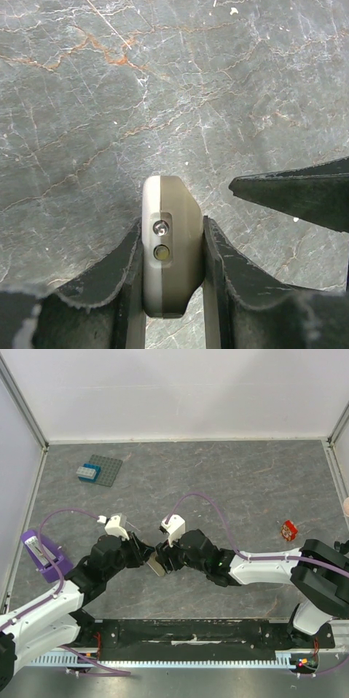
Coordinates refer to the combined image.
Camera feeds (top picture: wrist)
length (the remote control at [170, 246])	47 millimeters.
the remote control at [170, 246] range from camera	107 millimeters.
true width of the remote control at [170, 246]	20 millimeters.
